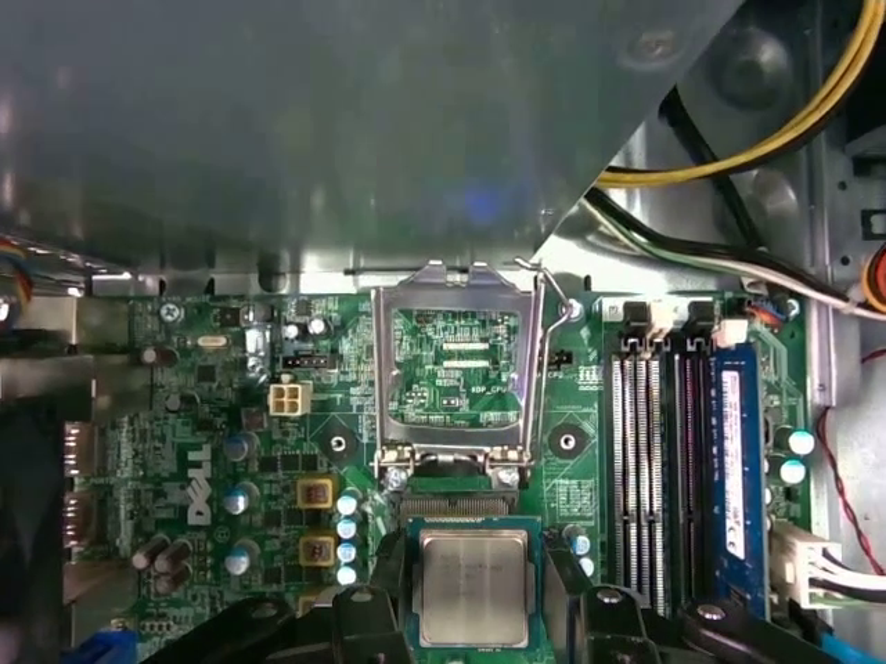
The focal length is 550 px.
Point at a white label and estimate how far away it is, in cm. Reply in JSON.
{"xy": [734, 464], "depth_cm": 15.8}
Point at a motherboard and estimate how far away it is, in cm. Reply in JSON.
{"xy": [651, 446], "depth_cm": 17.7}
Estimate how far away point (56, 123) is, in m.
0.071
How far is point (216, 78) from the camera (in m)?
0.060
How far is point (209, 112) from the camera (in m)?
0.069
